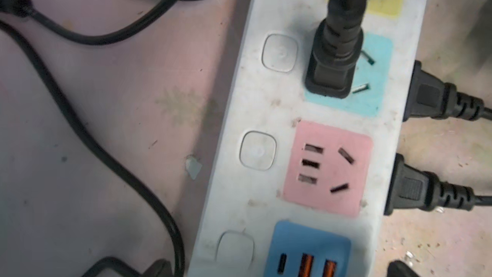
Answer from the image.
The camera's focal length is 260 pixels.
Prompt: To have my jaws aim straight at the black plug, which way in my camera view: up or down?
Response: up

Prompt: To have my jaws aim straight at the pink socket seen at (327,168), which way in my camera view: up or down?
Response: up

Prompt: To have my jaws aim straight at the teal socket seen at (375,92), which way in my camera view: up or down?
Response: up

Prompt: need to line up on the single white power strip, how much each way
[centimetres]
Response: left 2.0, up 1.0

Prompt: How far do the fingertips need to slide left or right to match up with the teal socket seen at (375,92)? [centimetres]
Response: right 4.0

